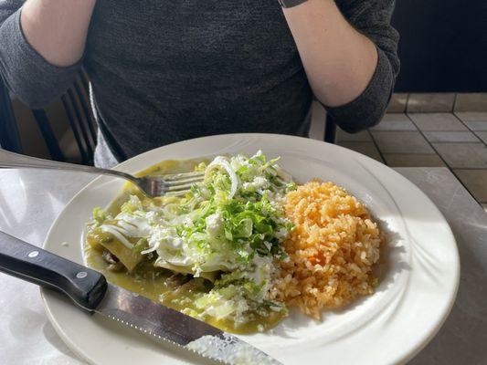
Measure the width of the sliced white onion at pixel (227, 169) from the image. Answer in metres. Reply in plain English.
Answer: To fit around the sliced white onion at pixel (227, 169), the fingers should spread 0.029 m.
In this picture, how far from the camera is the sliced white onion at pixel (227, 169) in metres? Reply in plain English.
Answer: The distance from the camera to the sliced white onion at pixel (227, 169) comes out to 0.475 m.
